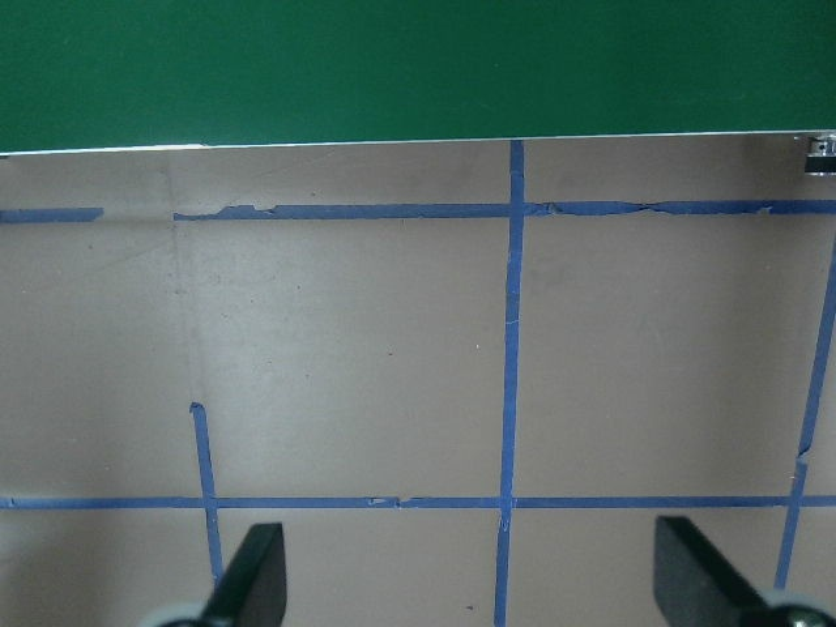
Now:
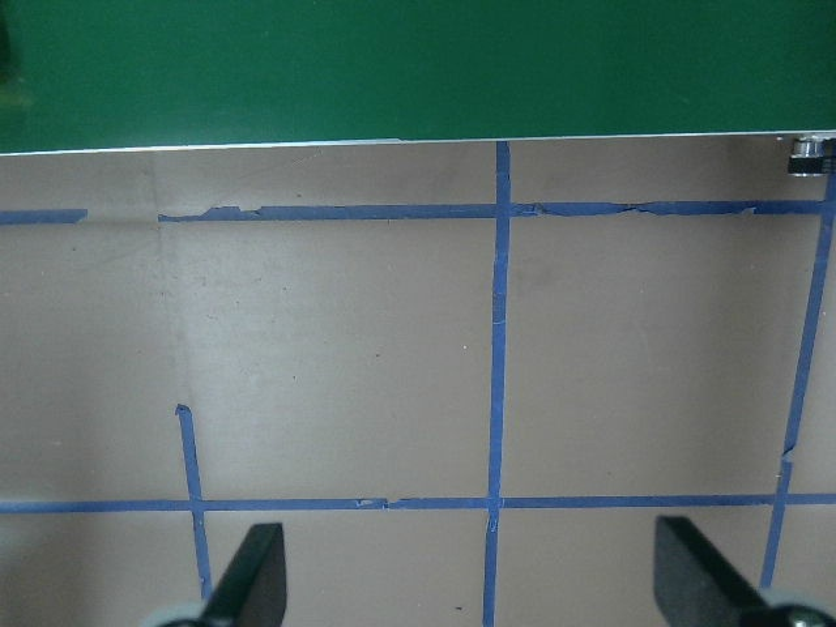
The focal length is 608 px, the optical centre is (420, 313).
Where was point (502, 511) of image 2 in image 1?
[514, 511]
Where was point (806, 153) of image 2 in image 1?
[823, 152]
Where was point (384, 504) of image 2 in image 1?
[396, 503]
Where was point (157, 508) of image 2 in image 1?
[170, 505]
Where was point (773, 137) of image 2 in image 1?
[790, 137]
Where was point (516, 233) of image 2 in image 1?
[530, 232]
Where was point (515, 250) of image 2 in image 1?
[528, 249]
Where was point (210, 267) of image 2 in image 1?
[225, 265]
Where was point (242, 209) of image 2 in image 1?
[256, 208]
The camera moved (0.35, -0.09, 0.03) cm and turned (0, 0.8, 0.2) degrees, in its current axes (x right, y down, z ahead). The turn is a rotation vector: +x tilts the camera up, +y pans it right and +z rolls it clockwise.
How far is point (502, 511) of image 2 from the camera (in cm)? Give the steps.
In image 1: (514, 511)
Lens distortion: small
Without the rotation = (514, 511) rotated by (0, -0.8, -0.2) degrees = (506, 510)
Shift in x = 506 - 502 = 4 px, too small to triangulate
Estimated depth ≈ 50.6 cm
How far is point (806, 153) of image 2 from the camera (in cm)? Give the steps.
In image 1: (823, 152)
Lens distortion: small
Without the rotation = (823, 152) rotated by (0, -0.8, -0.2) degrees = (810, 152)
Shift in x = 810 - 806 = 4 px, too small to triangulate
Estimated depth ≈ 38.8 cm
